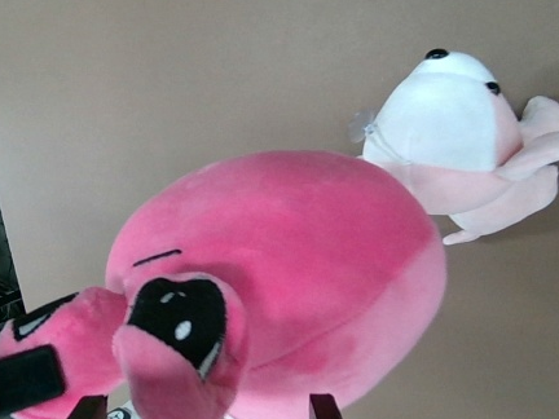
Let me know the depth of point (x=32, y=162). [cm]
roughly 110.5 centimeters
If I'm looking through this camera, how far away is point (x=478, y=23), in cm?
roughly 45.4 centimeters
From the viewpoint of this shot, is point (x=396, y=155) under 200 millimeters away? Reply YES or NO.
NO
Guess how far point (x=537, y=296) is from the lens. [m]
roughly 0.476 meters
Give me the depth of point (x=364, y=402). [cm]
roughly 64.2 centimeters
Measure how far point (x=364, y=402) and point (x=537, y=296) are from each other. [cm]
roughly 26.9 centimeters
